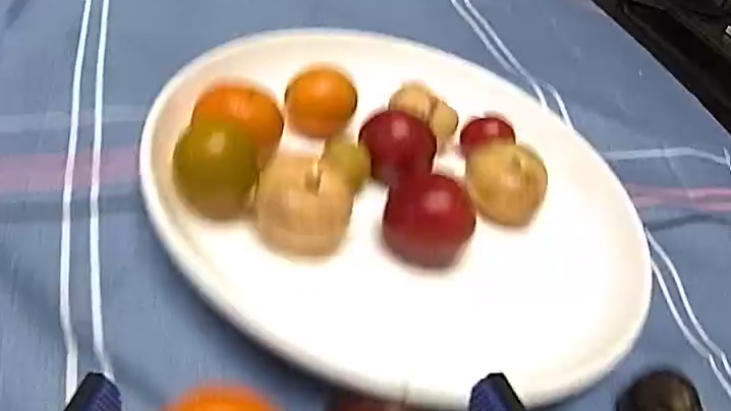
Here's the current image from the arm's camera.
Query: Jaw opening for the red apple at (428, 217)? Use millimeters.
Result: approx. 39 mm
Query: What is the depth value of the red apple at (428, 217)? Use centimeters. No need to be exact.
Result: approx. 26 cm
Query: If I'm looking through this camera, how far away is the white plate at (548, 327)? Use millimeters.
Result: approx. 270 mm
